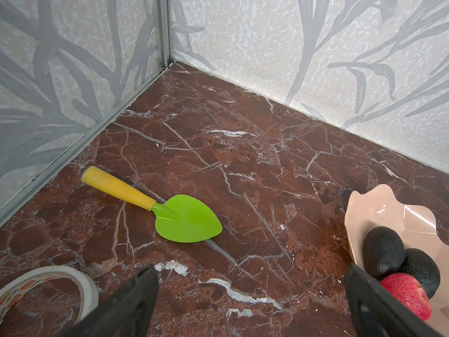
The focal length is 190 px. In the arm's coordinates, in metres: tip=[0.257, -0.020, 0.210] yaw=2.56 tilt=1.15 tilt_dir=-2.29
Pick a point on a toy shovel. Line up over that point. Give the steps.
Toy shovel: pixel (187, 221)
Going straight down, the gripper lands at: (204, 307)
Gap right in the picture ≈ -0.042 m
Gap up in the picture ≈ 0.105 m
Picture right, in the arm's axes = (cos(yaw), sin(yaw)) = (cos(2.56), sin(2.56)) = (-0.836, 0.549)
Picture up, in the arm's axes = (-sin(yaw), cos(yaw)) = (-0.549, -0.836)
Move = gap right × picture right + gap up × picture up = -0.042 × (-0.836, 0.549) + 0.105 × (-0.549, -0.836) = (-0.023, -0.111) m
New position = tip + move = (0.257, -0.020) + (-0.023, -0.111) = (0.234, -0.131) m
Distance to move = √((-0.023)² + (-0.111)²) = 0.113 m
Lined up before the move (within 0.02 m)? 0.113 ≥ 0.02, so no
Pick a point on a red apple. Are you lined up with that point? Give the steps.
Red apple: pixel (400, 283)
Going straight down, the gripper lands at: (204, 307)
Gap right in the picture ≈ 0.271 m
Gap up in the picture ≈ 0.024 m
Picture right, in the arm's axes = (cos(yaw), sin(yaw)) = (cos(2.56), sin(2.56)) = (-0.836, 0.549)
Picture up, in the arm's axes = (-sin(yaw), cos(yaw)) = (-0.549, -0.836)
Move = gap right × picture right + gap up × picture up = 0.271 × (-0.836, 0.549) + 0.024 × (-0.549, -0.836) = (-0.240, 0.129) m
New position = tip + move = (0.257, -0.020) + (-0.240, 0.129) = (0.017, 0.109) m
Distance to move = √((-0.240)² + 0.129²) = 0.272 m
Lined up (within 0.02 m)? 0.272 ≥ 0.02, so no
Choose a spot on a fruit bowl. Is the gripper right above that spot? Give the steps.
Fruit bowl: pixel (373, 208)
Going straight down, the gripper lands at: (204, 307)
Gap right in the picture ≈ 0.319 m
Gap up in the picture ≈ 0.155 m
Picture right, in the arm's axes = (cos(yaw), sin(yaw)) = (cos(2.56), sin(2.56)) = (-0.836, 0.549)
Picture up, in the arm's axes = (-sin(yaw), cos(yaw)) = (-0.549, -0.836)
Move = gap right × picture right + gap up × picture up = 0.319 × (-0.836, 0.549) + 0.155 × (-0.549, -0.836) = (-0.352, 0.046) m
New position = tip + move = (0.257, -0.020) + (-0.352, 0.046) = (-0.095, 0.026) m
Distance to move = √((-0.352)² + 0.046²) = 0.355 m
Lined up (within 0.02 m)? 0.355 ≥ 0.02, so no
